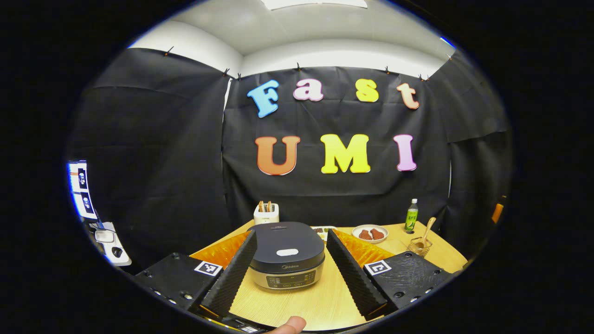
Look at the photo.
what depth is the white toaster seen at (266, 213) at
Answer:
I'd say 66 cm.
Is the green bottle seen at (411, 215) located more distant from the camera compared to the dark rice cooker seen at (286, 260)? Write 1 for yes and 0 for no.
Answer:
1
Report the depth value at the spot at pixel (362, 104).
Answer:
Approximately 92 cm.
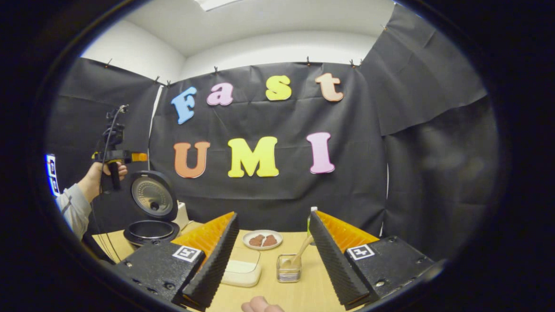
what depth is the spot at pixel (281, 270) at
Answer:
I'd say 35 cm.
Is the small plate seen at (262, 239) located more distant from the camera compared to the rice cooker seen at (151, 215)? Write 1 for yes and 0 for no.
Answer:
1
Report the depth value at the spot at pixel (251, 155).
Answer:
Approximately 103 cm.
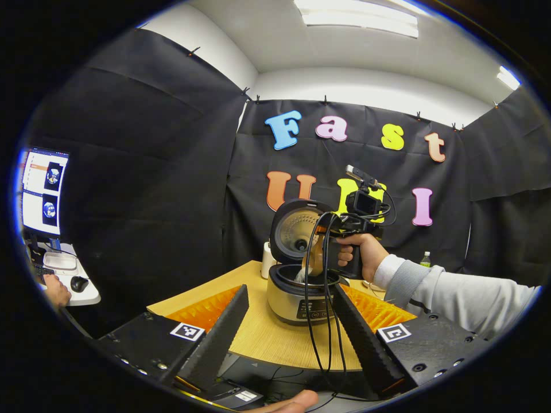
what depth is the wooden table seen at (271, 344) at
Answer:
I'd say 29 cm.
Is the white cylinder seen at (267, 261) located more distant from the camera compared to the spot at pixel (245, 178)? Write 1 for yes and 0 for no.
Answer:
0
Report the depth value at the rice cooker seen at (299, 301).
Answer:
Approximately 37 cm.
